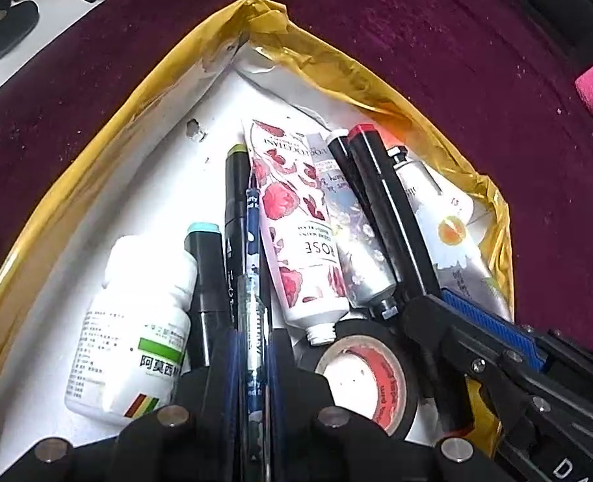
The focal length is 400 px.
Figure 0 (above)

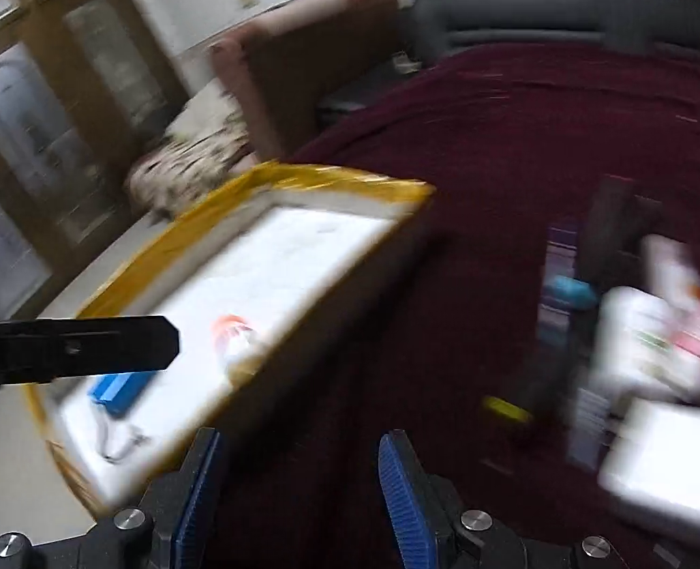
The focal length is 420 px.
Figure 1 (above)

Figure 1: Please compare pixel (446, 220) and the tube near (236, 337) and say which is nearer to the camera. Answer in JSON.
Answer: {"result": "tube near (236, 337)"}
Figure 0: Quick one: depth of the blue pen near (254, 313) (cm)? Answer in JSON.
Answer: {"result_cm": 12.6}
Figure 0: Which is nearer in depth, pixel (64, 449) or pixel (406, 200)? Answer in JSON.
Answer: {"result": "pixel (64, 449)"}
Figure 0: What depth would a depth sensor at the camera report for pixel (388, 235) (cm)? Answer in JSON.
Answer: {"result_cm": 16.9}
